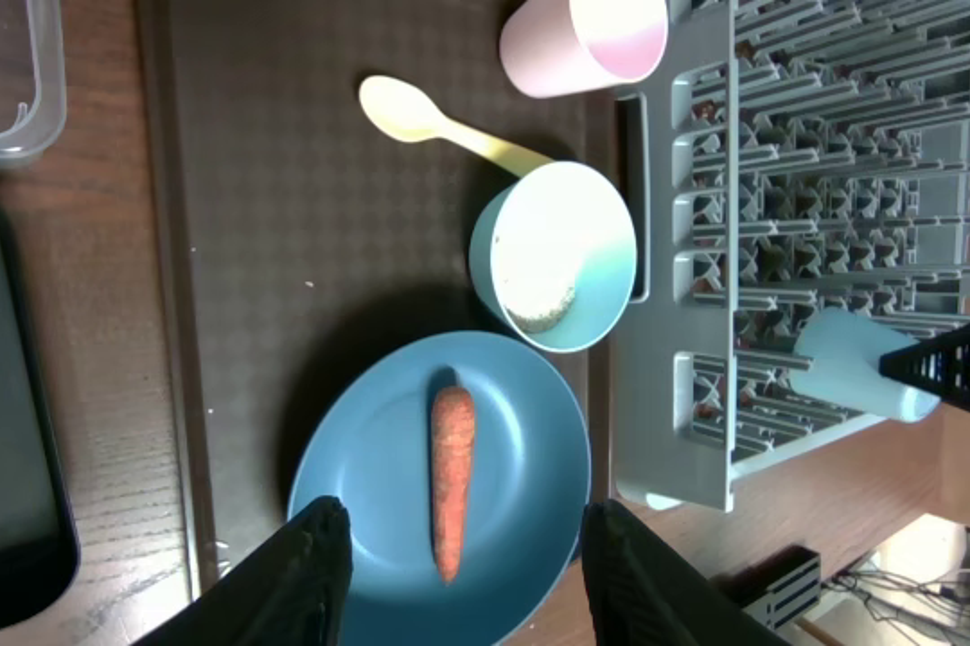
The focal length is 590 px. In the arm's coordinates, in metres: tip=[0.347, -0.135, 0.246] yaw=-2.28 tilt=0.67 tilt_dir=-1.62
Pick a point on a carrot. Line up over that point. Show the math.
Carrot: pixel (453, 410)
Spot straight below the gripper: (208, 361)
Offset right in the picture: about 0.135 m
Offset up in the picture: about -0.034 m
Picture right, in the arm's axes = (cos(yaw), sin(yaw)) = (cos(-2.28), sin(-2.28)) = (-0.651, -0.759)
Picture up, in the arm's axes = (-sin(yaw), cos(yaw)) = (0.759, -0.651)
Move = offset right * picture right + offset up * picture up = 0.135 * (-0.651, -0.759) + (-0.034) * (0.759, -0.651) = (-0.114, -0.080) m
Target = tip + move = (0.347, -0.135) + (-0.114, -0.080) = (0.233, -0.215) m
Distance to move = sqrt((-0.114)^2 + (-0.080)^2) = 0.139 m
Already lined up (within 0.02 m)? 0.139 >= 0.02, so no
